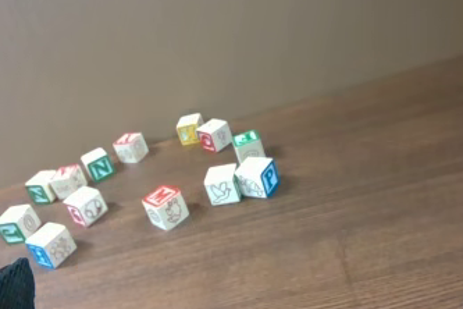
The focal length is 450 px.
**Which direction, right or left, would a robot push the airplane cube at (50, 242) to get it to the white-and-green cube at (248, 142)?**
Right

**vertically in the picture, does the airplane cube at (50, 242) go down or up to reach the white-and-green cube at (248, 142)?**
Up

